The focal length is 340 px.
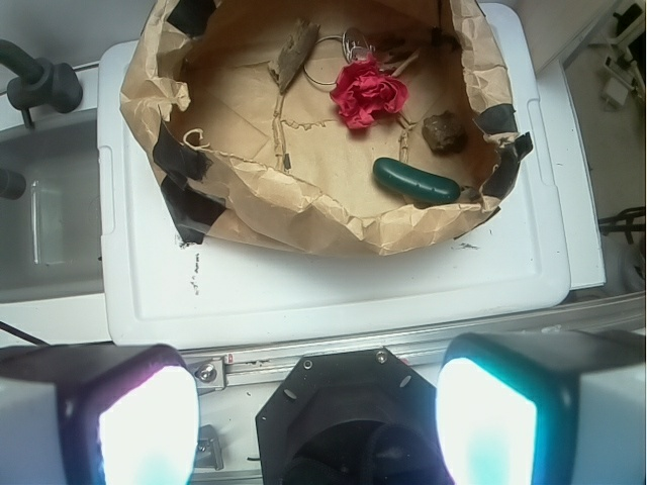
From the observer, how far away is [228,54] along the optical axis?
30.6cm

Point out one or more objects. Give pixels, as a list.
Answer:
- brown paper bag (304, 216)
- white table (334, 293)
- pickle (417, 182)
